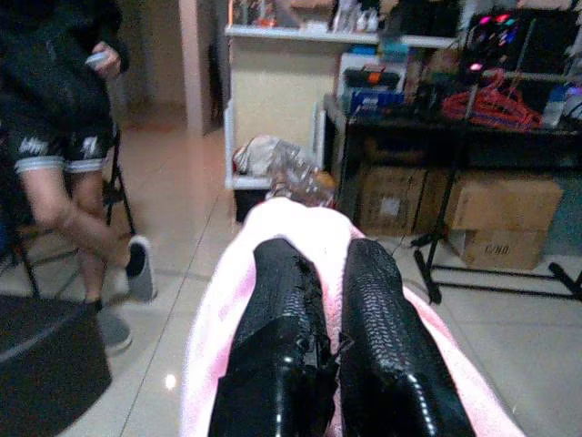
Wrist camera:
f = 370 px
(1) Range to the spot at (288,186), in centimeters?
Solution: Looks like 167.3 centimeters.
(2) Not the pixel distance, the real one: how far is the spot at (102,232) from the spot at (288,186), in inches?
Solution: Best guess: 30.7 inches.
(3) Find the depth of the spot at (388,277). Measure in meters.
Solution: The depth is 0.073 meters.
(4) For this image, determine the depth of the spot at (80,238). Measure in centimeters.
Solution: Somewhere near 116.7 centimeters.
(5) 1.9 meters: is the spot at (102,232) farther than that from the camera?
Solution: No.
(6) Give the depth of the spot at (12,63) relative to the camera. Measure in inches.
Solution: Depth: 40.7 inches.
